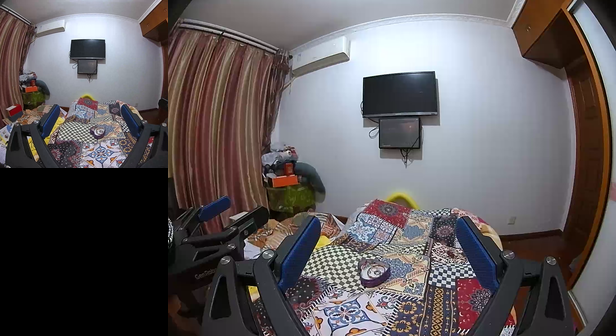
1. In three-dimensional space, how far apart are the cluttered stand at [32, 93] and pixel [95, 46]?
1.60 m
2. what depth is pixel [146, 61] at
1.45 m
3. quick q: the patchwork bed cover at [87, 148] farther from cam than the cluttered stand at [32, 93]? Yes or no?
no
